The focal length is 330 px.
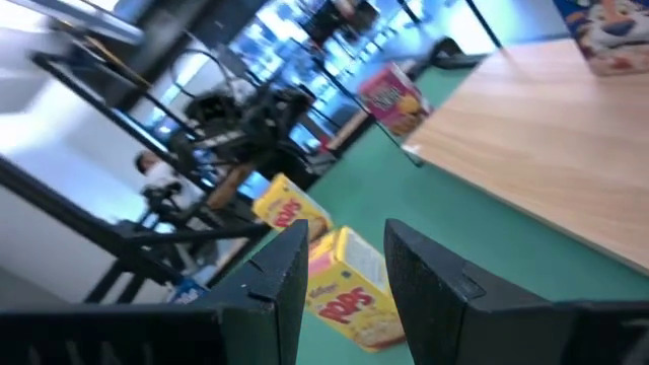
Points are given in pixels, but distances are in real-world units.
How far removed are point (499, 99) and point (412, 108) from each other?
0.202 meters

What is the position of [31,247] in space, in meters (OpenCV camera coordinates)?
(-2.686, 0.594, 3.017)

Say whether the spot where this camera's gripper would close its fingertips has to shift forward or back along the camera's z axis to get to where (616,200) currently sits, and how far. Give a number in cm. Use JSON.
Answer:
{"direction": "forward", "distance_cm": 10.1}

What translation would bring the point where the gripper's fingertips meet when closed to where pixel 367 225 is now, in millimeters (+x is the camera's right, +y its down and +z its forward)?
(59, 45, 388)

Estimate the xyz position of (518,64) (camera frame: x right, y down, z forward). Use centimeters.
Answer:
(23.7, -14.4, 39.2)

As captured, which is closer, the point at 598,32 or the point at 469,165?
the point at 598,32

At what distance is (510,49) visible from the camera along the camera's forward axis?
429 mm

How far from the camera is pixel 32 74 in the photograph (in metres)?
3.175

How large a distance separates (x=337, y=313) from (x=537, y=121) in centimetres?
26.2

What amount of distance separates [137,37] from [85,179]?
1.602 metres

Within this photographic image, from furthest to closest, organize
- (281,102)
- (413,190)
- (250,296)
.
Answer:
1. (281,102)
2. (413,190)
3. (250,296)

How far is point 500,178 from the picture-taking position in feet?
0.973

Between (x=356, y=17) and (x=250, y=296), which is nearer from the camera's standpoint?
(x=250, y=296)

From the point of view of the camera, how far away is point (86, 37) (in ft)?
10.888

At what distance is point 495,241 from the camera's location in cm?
31.2

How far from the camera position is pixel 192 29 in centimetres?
364.0

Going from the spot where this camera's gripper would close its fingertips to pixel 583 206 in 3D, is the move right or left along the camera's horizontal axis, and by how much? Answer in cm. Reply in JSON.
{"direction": "right", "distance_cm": 16.9}

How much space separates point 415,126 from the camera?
0.578m

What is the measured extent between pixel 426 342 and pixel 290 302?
32 mm

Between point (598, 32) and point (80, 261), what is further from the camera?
point (80, 261)

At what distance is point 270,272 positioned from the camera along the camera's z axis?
7.0 cm

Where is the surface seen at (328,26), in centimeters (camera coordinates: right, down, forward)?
(6.9, -168.1, 350.8)

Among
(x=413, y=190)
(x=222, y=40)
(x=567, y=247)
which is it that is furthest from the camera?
(x=222, y=40)

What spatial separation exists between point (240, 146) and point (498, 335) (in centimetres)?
55.0

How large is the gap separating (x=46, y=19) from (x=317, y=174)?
3.691 meters

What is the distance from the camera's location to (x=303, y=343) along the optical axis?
0.424 m

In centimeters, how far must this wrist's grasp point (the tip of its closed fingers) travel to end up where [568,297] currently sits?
22.0
